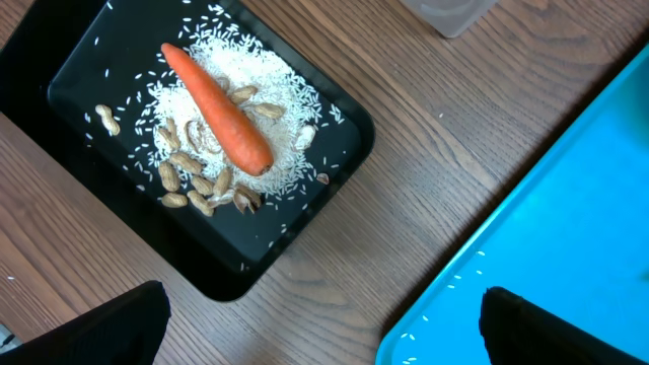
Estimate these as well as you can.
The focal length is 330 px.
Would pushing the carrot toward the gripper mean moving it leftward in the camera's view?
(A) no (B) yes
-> (A) no
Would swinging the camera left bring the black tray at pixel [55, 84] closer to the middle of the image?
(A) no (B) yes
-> (B) yes
